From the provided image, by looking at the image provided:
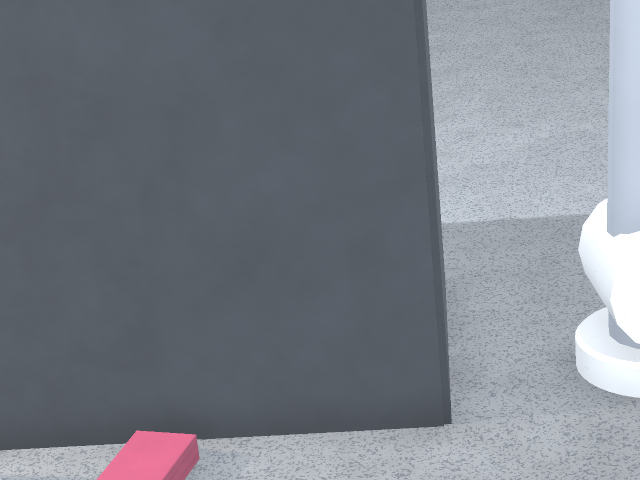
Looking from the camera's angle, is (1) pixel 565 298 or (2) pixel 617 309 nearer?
(2) pixel 617 309

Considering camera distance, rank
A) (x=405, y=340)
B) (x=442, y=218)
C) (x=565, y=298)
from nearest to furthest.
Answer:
(x=405, y=340) → (x=565, y=298) → (x=442, y=218)

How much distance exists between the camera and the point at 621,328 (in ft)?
4.164

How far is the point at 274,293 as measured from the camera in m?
1.246

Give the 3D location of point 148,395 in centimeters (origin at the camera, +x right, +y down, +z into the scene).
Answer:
(-14.4, 13.1, 128.8)

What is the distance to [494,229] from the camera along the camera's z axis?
169.0cm

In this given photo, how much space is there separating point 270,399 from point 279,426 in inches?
1.04

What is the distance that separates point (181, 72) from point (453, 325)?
42.5cm

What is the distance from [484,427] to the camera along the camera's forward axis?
1274mm

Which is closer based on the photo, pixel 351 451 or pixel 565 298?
pixel 351 451

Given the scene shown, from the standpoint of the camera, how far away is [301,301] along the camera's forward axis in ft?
4.093

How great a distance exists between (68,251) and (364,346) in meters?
0.254

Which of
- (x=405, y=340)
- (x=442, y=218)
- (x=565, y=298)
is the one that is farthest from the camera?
(x=442, y=218)

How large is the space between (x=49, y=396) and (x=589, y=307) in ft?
1.724

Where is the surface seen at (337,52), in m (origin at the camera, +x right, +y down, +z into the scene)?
(0.013, -0.143, 1.169)

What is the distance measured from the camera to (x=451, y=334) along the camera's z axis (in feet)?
4.750

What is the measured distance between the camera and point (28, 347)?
4.192 ft

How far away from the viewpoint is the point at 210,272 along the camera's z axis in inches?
48.93

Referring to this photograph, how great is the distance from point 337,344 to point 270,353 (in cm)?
5.6

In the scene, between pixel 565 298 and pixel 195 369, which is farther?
pixel 565 298

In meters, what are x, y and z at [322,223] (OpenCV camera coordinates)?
(0.002, -0.013, 1.221)

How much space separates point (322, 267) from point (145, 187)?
0.156m

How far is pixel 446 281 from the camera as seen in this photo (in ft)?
5.141
